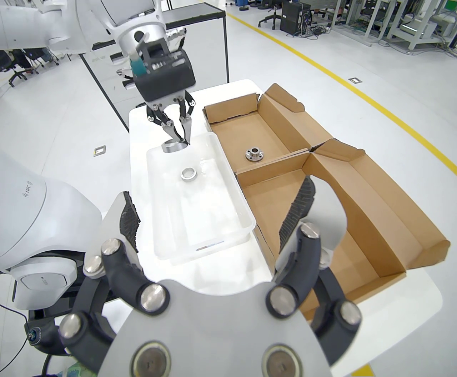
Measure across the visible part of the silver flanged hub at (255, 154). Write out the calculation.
Actual span: about 5.5 cm
Edges: (245, 154), (263, 154)
Span in pixels = 263 - 245 = 18 px
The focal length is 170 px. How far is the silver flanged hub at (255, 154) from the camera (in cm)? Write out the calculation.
Depth = focal length * actual span / span in pixels = 170 * 5.5 / 18 = 51.9 cm
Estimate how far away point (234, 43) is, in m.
2.92
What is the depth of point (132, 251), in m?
0.08
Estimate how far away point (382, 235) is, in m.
0.32
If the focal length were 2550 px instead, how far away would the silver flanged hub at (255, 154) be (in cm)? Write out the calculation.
Depth = focal length * actual span / span in pixels = 2550 * 5.5 / 18 = 779.2 cm
